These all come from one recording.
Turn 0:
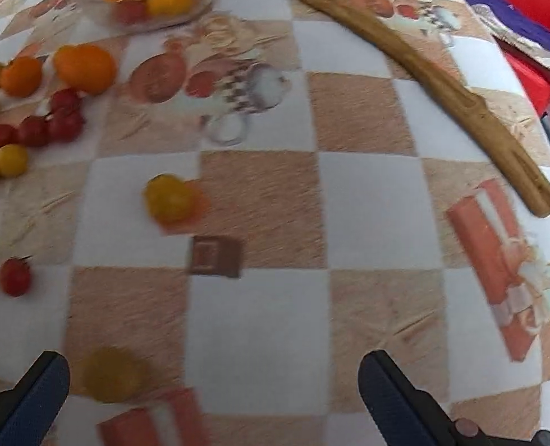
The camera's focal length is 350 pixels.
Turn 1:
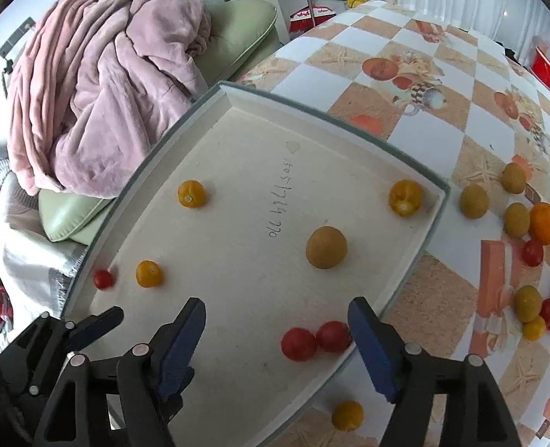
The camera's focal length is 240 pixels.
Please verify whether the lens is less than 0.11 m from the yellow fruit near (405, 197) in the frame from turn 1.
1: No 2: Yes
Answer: 1: No
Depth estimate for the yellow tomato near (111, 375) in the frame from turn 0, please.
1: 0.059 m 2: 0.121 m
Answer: 2: 0.121 m
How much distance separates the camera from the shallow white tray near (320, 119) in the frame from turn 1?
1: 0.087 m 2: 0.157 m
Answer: 2: 0.157 m
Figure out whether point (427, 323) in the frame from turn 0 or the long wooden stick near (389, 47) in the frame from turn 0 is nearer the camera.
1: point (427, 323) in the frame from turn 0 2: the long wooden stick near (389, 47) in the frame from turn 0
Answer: 1: point (427, 323) in the frame from turn 0
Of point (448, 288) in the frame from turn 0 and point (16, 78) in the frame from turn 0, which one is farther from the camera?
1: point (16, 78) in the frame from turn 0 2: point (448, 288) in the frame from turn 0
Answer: 1: point (16, 78) in the frame from turn 0
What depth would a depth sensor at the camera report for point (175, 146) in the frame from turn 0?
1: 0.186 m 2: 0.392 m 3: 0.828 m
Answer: 1: 0.186 m
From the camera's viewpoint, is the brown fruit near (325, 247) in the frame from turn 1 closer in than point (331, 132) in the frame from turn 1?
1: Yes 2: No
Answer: 1: Yes
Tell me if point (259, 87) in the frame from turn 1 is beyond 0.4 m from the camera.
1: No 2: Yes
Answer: 1: No
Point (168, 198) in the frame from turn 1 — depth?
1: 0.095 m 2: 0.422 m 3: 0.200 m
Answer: 3: 0.200 m
